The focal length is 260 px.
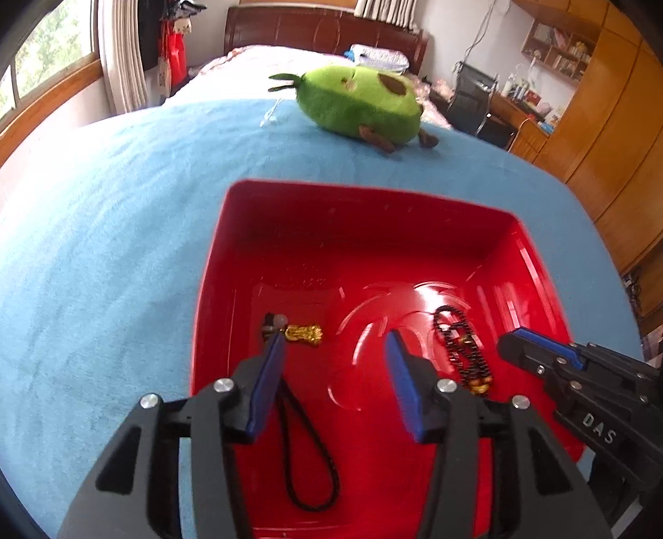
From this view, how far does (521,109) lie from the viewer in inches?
61.24

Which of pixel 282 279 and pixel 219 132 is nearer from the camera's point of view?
pixel 282 279

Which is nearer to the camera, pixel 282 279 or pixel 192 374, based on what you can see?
pixel 192 374

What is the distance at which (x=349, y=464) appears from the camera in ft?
0.447

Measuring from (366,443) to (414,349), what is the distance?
0.267 ft

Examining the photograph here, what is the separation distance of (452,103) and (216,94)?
1.913 metres

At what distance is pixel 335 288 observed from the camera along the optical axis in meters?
0.207

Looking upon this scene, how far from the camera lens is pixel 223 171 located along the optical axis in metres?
0.263

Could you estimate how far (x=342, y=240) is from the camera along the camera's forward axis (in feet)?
0.710

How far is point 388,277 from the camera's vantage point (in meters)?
0.221

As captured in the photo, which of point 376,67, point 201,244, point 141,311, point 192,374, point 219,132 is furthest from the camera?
point 376,67

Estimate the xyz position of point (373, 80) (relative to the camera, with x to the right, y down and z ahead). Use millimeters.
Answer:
(54, -250, 276)

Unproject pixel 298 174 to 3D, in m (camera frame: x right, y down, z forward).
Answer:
(-0.037, -0.106, 0.275)

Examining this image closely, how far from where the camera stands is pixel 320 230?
205 millimetres

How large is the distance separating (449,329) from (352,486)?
0.147 m

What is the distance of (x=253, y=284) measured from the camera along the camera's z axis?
19.6 cm

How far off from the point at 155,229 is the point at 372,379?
9.21 inches

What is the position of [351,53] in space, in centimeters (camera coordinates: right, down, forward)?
(15.3, -177.7, 159.6)

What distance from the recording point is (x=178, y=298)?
17.8cm

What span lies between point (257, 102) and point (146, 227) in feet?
1.028

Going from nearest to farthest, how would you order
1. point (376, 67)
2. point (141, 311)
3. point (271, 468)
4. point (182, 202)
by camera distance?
point (271, 468)
point (141, 311)
point (182, 202)
point (376, 67)

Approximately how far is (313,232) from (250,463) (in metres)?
0.175

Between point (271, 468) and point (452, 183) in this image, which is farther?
point (452, 183)
